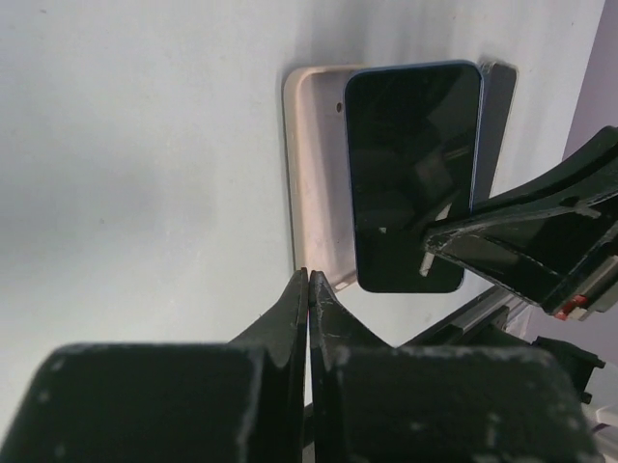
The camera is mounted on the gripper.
Q: how wide the phone @ (410, 115) is, in centimetres?
A: Something like 7.2cm.
Q: Estimate the camera's range to the phone @ (410, 115). In centimetres, please.
A: About 20.7cm.
Q: How far does the camera sit from the beige case, in centimetres?
A: It's roughly 24.8cm from the lens.
